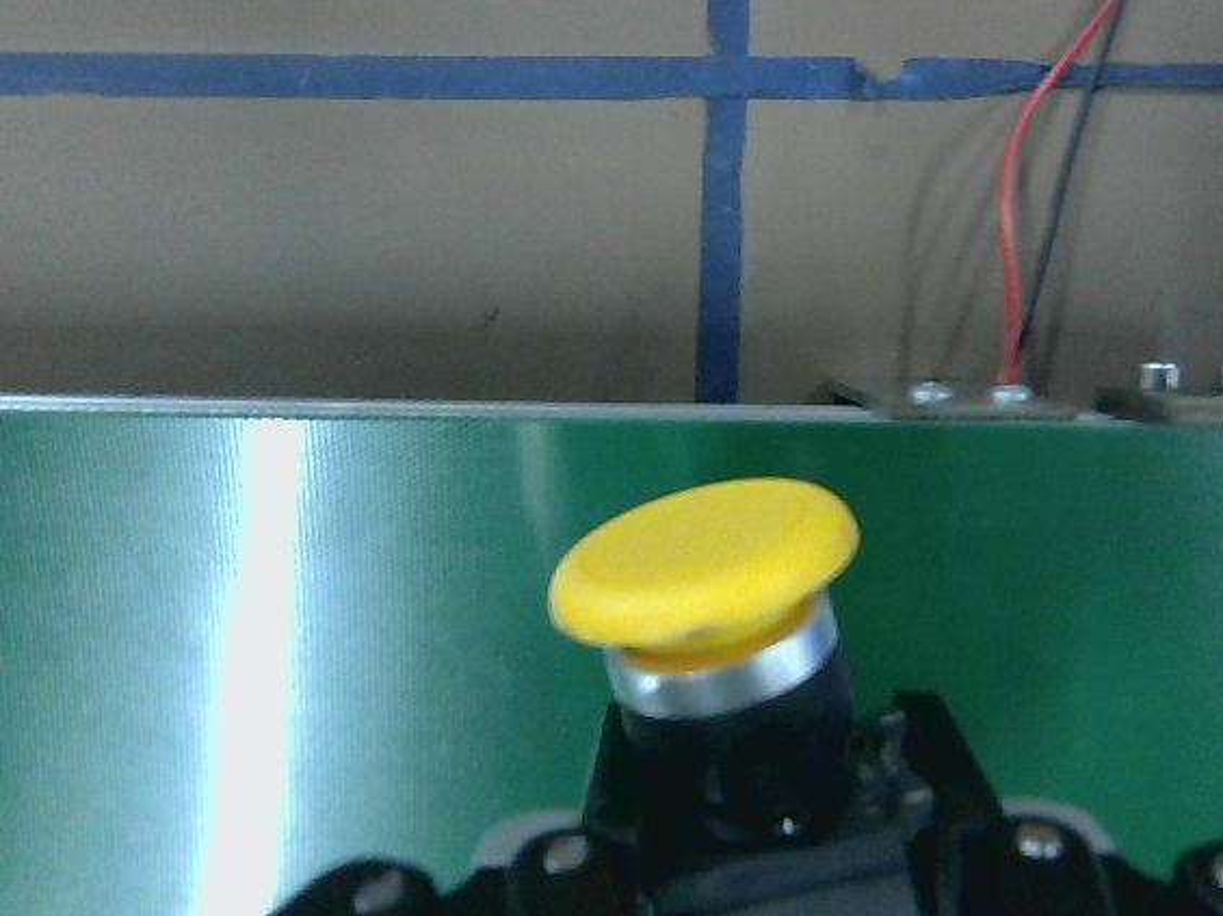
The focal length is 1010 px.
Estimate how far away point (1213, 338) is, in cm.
24.4
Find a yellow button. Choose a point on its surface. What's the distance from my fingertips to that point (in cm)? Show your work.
Where the fingertips would meet: pixel (771, 761), depth ≈ 16.0 cm
Yellow button: pixel (685, 581), depth ≈ 12.7 cm
Ahead = object depth - fingertip depth = 12.7 - 16.0 = -3.3 cm
Right of the fingertips ≈ -1.3 cm
Down from the fingertips ≈ -3.5 cm
Total distance = √(ahead² + right² + down²) = √((-3.3)² + (-1.3)² + (-3.5)²) = 5.0 cm
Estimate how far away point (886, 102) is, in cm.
24.0
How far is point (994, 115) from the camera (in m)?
0.24
